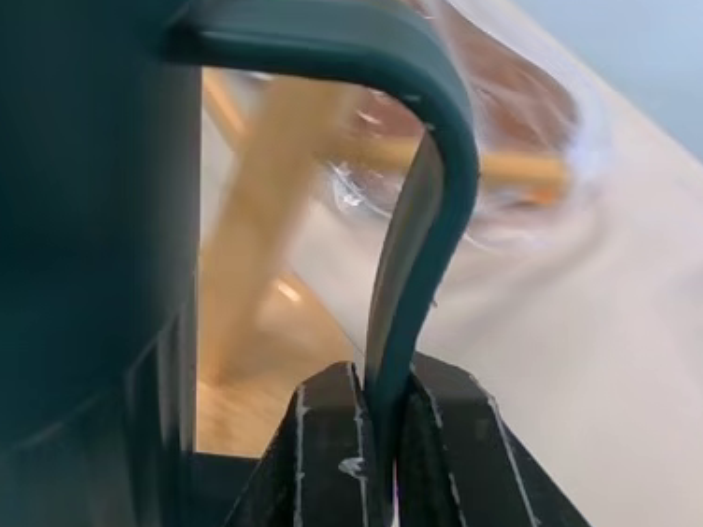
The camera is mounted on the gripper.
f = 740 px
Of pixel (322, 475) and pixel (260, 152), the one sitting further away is pixel (260, 152).
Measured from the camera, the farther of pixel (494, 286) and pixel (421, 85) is pixel (494, 286).
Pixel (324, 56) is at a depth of 7 cm.
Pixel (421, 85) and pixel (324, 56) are 1 cm apart.
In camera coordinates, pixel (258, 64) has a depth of 7 cm.
